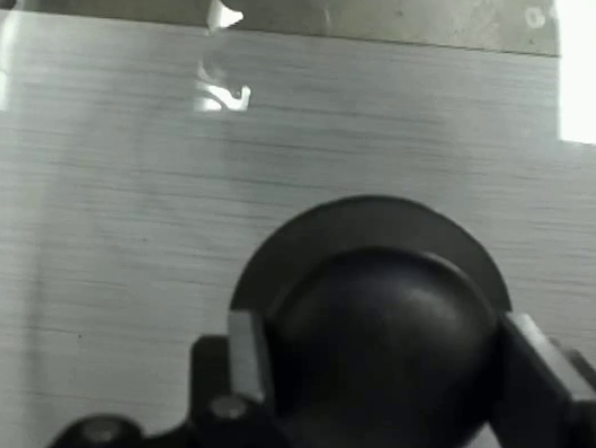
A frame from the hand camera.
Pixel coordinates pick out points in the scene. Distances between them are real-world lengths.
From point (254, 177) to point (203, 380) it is 164 millimetres.
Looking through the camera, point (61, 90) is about 291 millimetres away.
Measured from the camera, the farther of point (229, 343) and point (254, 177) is point (254, 177).
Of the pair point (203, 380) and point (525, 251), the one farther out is point (525, 251).
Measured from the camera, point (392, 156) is 298 millimetres away.
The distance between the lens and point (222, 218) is 297 millimetres.
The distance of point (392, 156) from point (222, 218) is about 64 millimetres.
